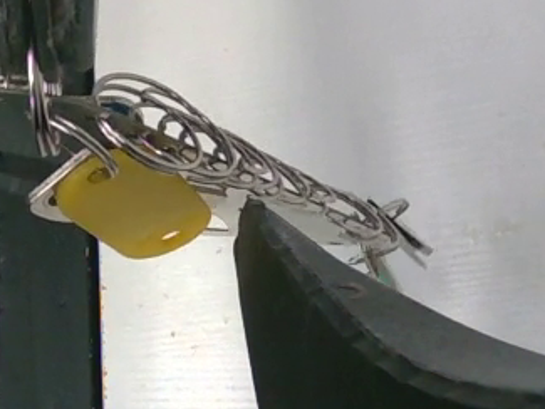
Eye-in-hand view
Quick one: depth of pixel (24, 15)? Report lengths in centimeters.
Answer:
From where the picture was taken, pixel (24, 15) is about 9.4 centimeters away.
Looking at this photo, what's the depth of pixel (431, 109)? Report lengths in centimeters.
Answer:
Pixel (431, 109) has a depth from the camera of 37.1 centimeters.
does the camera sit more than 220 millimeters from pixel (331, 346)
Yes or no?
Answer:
no
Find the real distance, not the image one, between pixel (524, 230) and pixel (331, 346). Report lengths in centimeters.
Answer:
A string stretched from pixel (524, 230) to pixel (331, 346) would measure 28.3 centimeters.
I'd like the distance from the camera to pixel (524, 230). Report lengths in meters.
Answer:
Pixel (524, 230) lies at roughly 0.352 meters from the camera.
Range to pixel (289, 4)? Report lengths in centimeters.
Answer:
Seen from the camera, pixel (289, 4) lies at a depth of 39.9 centimeters.
